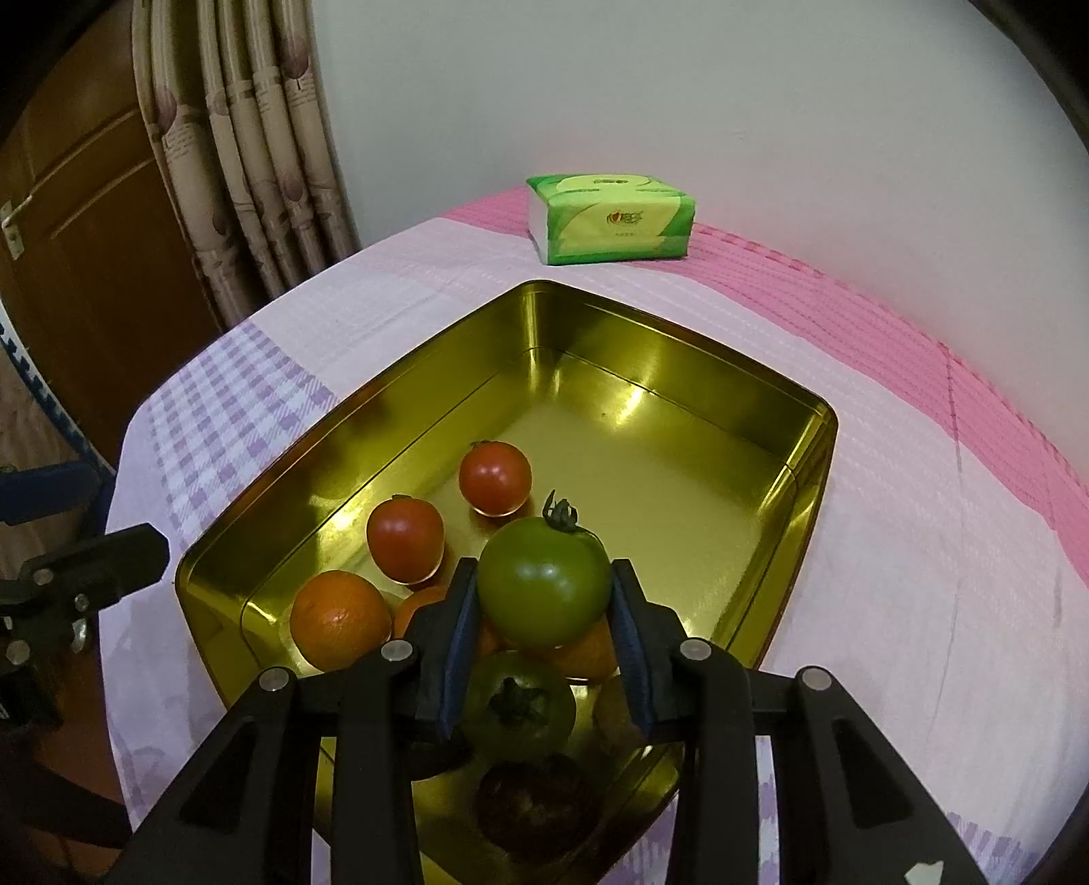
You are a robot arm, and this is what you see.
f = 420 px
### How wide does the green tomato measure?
~36 mm

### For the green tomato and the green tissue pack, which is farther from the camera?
the green tissue pack

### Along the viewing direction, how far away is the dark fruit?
~89 mm

